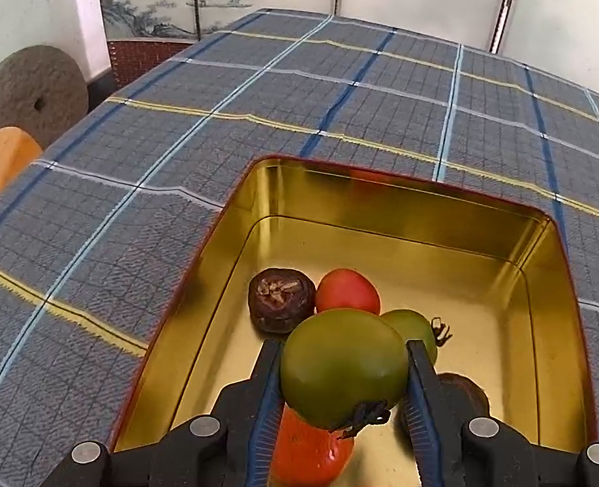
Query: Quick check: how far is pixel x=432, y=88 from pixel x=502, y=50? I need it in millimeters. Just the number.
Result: 541
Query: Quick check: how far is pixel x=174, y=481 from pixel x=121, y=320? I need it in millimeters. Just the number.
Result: 165
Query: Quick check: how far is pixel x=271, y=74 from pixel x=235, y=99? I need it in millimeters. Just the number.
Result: 66
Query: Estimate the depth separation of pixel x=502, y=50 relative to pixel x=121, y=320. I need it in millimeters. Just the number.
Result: 546
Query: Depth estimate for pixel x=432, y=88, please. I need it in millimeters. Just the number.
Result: 400
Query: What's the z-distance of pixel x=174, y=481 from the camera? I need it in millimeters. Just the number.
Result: 59
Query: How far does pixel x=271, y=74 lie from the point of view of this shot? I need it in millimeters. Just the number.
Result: 407
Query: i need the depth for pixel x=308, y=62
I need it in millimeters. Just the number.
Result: 430
